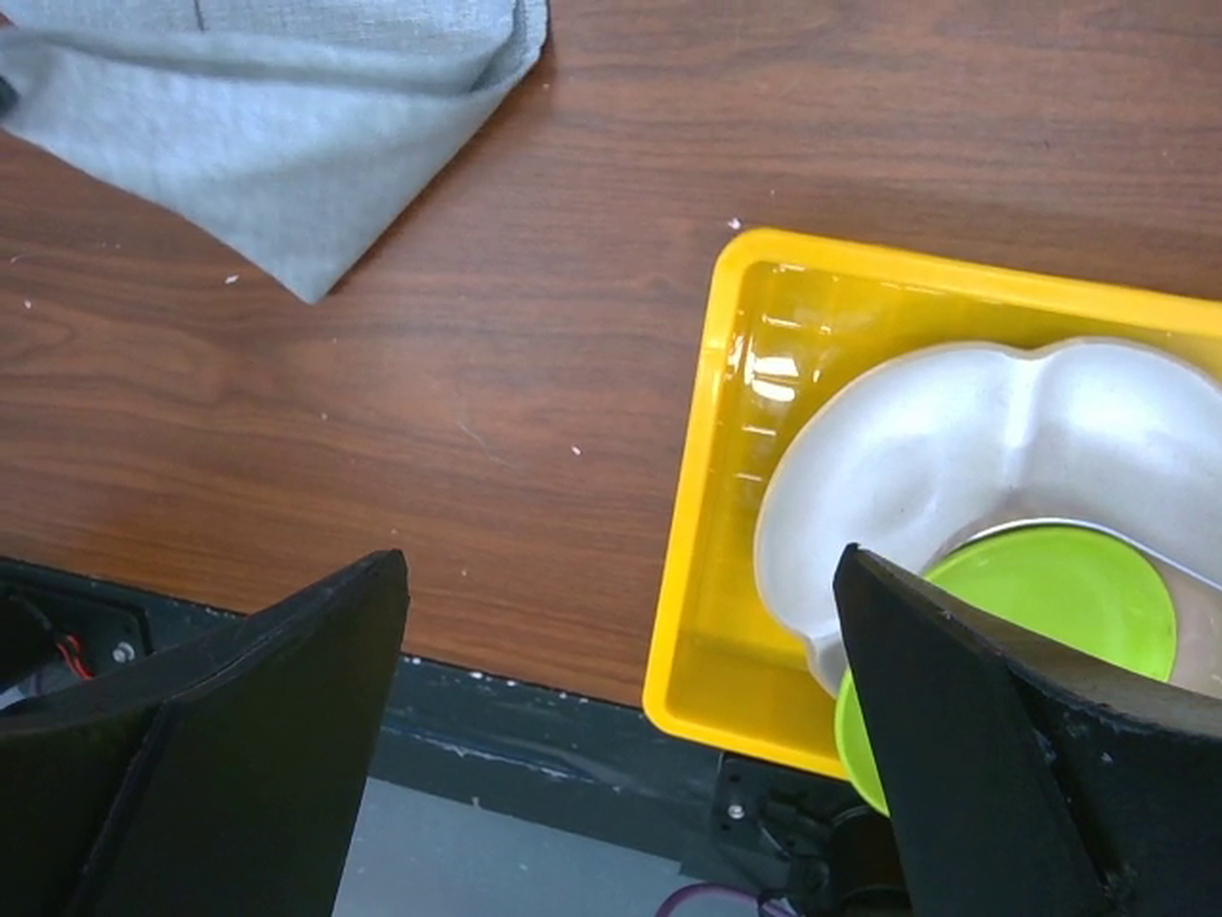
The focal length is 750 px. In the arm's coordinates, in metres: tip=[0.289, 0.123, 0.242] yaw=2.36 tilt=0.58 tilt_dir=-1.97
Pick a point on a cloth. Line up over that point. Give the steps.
Cloth: at (287, 123)
Spot straight below the gripper: (722, 377)
Error right in the picture ~ -0.203 m
Error up in the picture ~ 0.100 m
Picture right, in the arm's axes = (cos(yaw), sin(yaw)) = (cos(2.36), sin(2.36)) = (-0.710, 0.704)
Picture up, in the arm's axes = (-sin(yaw), cos(yaw)) = (-0.704, -0.710)
Move = error right * picture right + error up * picture up = -0.203 * (-0.710, 0.704) + 0.100 * (-0.704, -0.710) = (0.074, -0.214) m
New position = tip + move = (0.289, 0.123) + (0.074, -0.214) = (0.363, -0.091) m
Length of the move = sqrt(0.074**2 + (-0.214)**2) = 0.226 m
Already lined up (within 0.02 m)? 0.226 >= 0.02, so no
